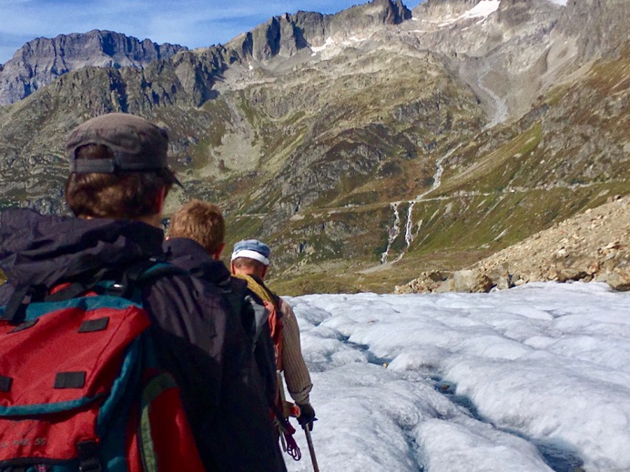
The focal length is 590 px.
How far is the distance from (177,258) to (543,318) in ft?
59.9

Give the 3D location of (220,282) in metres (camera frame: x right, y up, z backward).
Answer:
(-0.63, -0.31, -3.86)

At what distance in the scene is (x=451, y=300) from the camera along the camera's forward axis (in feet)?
89.9

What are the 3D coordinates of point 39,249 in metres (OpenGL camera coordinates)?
(-1.65, -0.08, -3.34)

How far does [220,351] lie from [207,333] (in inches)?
5.2

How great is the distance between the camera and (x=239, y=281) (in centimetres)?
400

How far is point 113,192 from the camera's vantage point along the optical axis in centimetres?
358

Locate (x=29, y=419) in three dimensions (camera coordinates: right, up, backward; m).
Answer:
(-1.52, -0.98, -2.93)

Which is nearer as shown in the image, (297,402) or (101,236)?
(101,236)

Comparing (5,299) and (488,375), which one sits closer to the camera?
(5,299)

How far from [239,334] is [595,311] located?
749 inches

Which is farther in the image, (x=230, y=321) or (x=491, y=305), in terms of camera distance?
(x=491, y=305)

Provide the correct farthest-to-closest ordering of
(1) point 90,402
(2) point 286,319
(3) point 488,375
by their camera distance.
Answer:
(3) point 488,375
(2) point 286,319
(1) point 90,402

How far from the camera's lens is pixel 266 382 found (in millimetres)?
4518

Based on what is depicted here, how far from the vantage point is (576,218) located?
3987cm

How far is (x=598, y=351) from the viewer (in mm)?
14498

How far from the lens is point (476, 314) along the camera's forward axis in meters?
22.0

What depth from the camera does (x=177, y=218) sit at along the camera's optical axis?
5.57 meters

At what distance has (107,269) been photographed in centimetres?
336

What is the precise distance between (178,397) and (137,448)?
35 centimetres

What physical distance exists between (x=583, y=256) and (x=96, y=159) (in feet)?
106

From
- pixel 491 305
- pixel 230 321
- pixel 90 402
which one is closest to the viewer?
pixel 90 402

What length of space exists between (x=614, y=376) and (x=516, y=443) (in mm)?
3497
